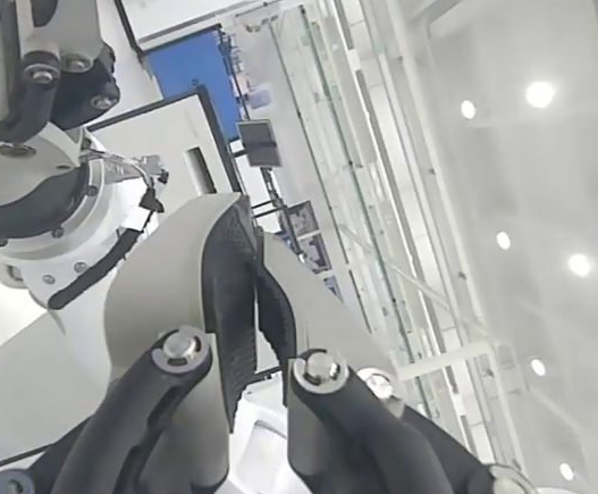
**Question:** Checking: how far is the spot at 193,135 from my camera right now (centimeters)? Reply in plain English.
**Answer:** The spot at 193,135 is at a depth of 124.2 cm.

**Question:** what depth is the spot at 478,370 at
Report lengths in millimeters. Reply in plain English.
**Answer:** Looking through the camera, the spot at 478,370 is about 4612 mm away.

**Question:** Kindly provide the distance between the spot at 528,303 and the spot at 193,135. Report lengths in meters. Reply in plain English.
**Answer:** The distance of the spot at 528,303 from the spot at 193,135 is about 3.553 m.

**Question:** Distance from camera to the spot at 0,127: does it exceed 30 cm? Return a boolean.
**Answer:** false

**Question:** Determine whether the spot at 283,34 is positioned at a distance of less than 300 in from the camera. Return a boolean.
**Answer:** true

